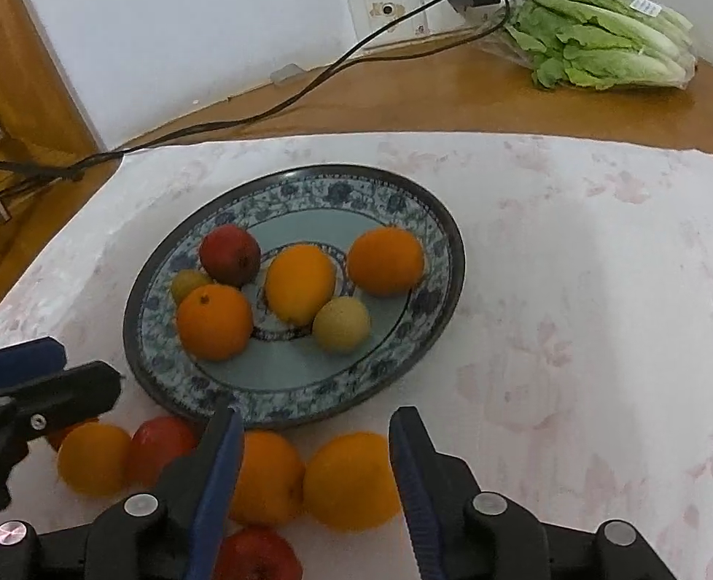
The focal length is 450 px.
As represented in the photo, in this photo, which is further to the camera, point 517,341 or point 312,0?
point 312,0

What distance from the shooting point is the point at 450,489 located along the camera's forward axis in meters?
0.08

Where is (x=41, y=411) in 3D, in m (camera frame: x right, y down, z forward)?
(-0.096, 0.037, 0.110)

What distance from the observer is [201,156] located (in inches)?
14.52

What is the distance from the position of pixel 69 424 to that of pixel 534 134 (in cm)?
33.5

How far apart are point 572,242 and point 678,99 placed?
0.27 m

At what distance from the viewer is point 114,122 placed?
44.1 centimetres

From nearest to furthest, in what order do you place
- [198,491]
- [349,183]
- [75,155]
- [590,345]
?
[198,491], [590,345], [349,183], [75,155]

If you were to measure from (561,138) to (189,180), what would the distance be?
0.29 meters

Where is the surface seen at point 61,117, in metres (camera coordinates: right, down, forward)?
(-0.323, -0.197, 0.397)

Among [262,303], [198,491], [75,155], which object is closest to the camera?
[198,491]

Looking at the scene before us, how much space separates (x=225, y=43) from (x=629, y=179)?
419 mm

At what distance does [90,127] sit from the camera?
1.418 ft

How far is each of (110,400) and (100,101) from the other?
16.83 inches

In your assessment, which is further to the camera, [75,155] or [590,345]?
[75,155]

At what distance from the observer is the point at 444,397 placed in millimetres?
176

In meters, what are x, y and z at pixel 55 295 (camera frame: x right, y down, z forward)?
(-0.215, 0.003, 0.272)

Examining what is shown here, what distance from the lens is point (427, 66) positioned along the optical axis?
1.389ft

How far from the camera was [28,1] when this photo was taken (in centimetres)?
30.4

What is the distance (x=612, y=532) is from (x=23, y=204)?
596 mm

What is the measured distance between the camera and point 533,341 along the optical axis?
0.18 m

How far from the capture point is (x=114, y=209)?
336 millimetres

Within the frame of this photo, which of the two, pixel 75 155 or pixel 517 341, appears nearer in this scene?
pixel 517 341
